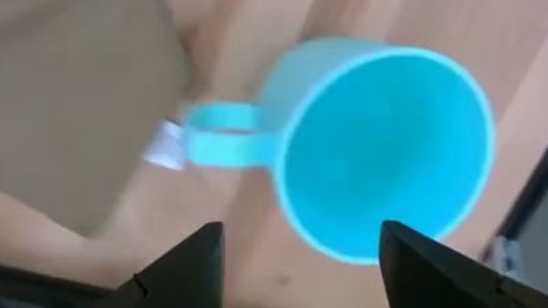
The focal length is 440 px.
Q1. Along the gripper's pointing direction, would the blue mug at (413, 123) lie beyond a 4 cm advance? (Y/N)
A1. Y

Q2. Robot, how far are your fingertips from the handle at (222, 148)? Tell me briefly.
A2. The gap between the jaw tips and the handle at (222, 148) is about 2.5 in.

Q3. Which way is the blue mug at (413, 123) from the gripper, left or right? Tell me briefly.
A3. To grasp the blue mug at (413, 123), the jaws have to slide right.

